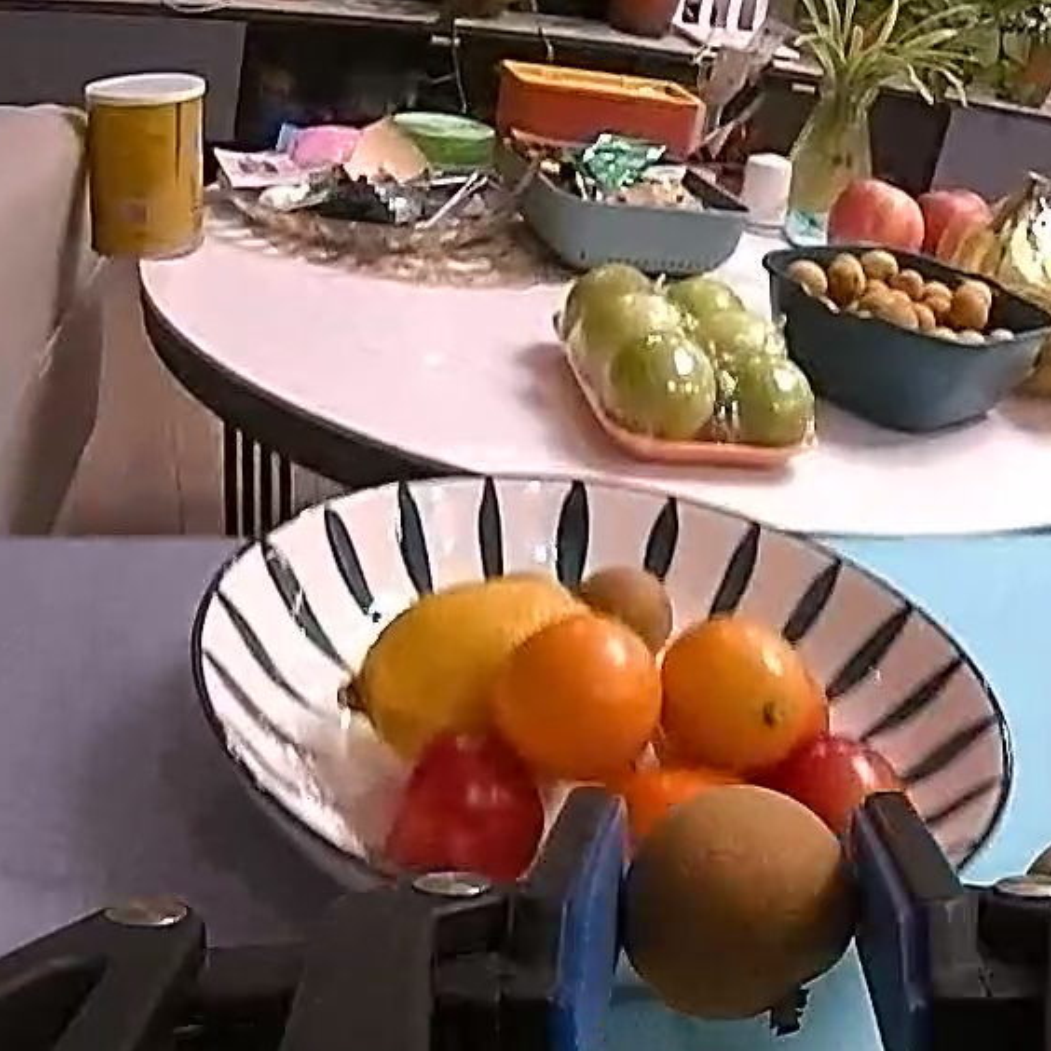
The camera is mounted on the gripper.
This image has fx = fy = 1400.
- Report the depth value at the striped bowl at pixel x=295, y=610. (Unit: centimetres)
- 31.4 centimetres
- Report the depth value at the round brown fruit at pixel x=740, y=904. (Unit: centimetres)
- 13.1 centimetres
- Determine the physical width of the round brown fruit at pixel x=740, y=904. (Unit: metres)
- 0.024 metres
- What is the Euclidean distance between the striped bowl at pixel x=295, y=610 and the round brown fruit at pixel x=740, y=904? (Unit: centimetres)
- 20.9 centimetres
